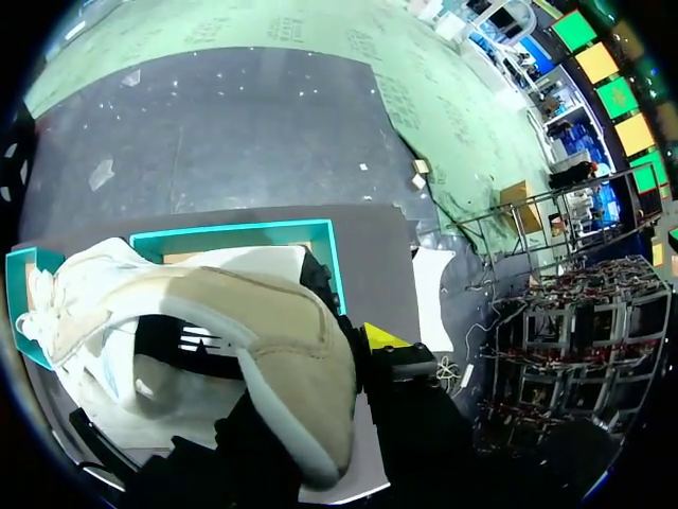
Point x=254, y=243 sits 0.44 metres from the camera.
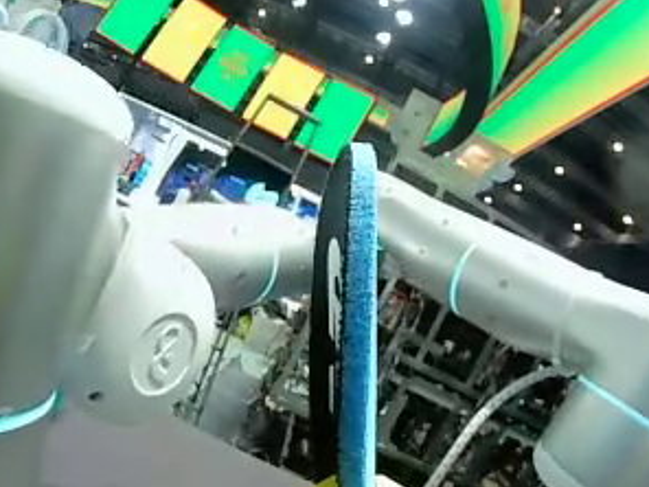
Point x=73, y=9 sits 6.22 metres from the camera.
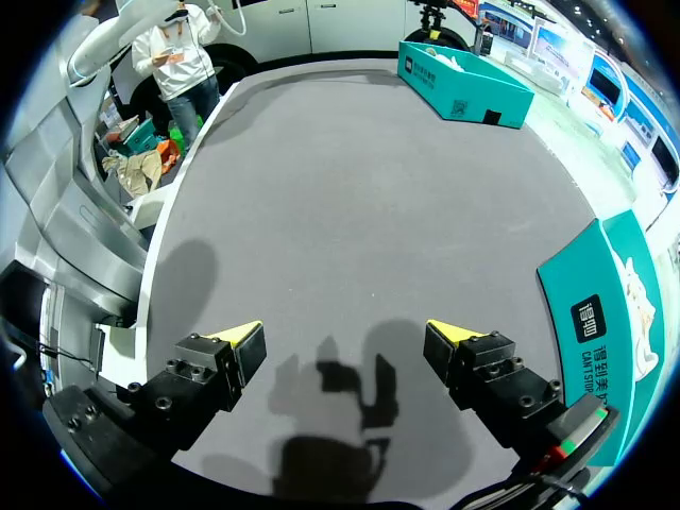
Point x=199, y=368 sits 0.06 metres from the camera.
